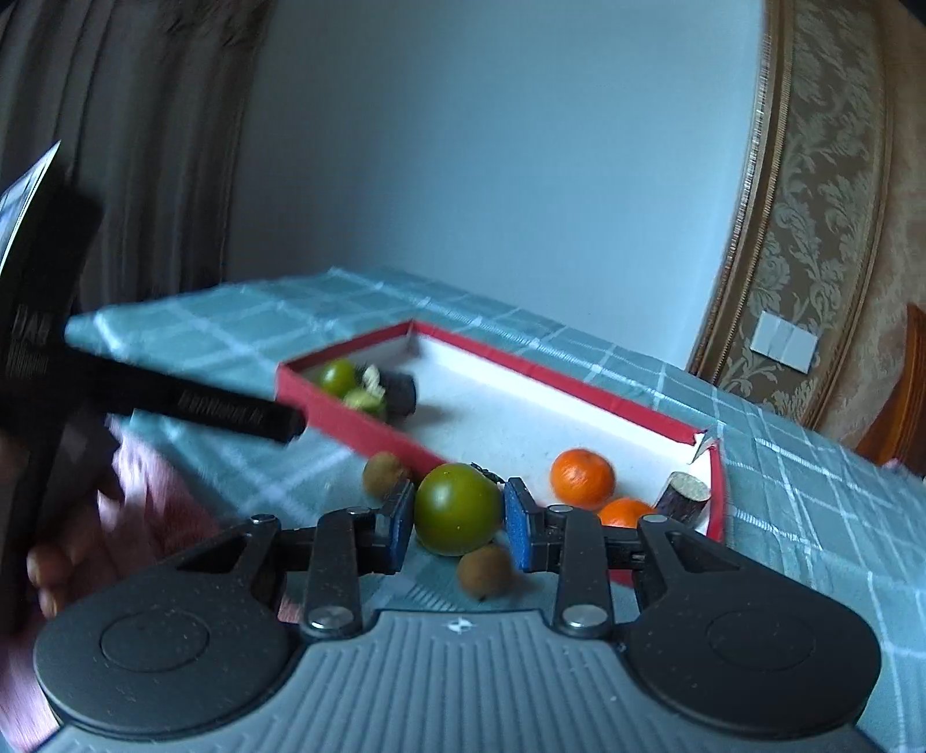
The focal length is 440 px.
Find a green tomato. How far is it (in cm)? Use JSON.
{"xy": [458, 505], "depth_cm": 12.3}
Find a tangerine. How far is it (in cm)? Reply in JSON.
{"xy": [580, 474], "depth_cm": 26.1}
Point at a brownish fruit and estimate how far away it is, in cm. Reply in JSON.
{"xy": [384, 469], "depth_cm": 23.6}
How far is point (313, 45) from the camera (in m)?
0.802
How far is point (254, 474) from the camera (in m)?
0.234
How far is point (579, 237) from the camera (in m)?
0.852
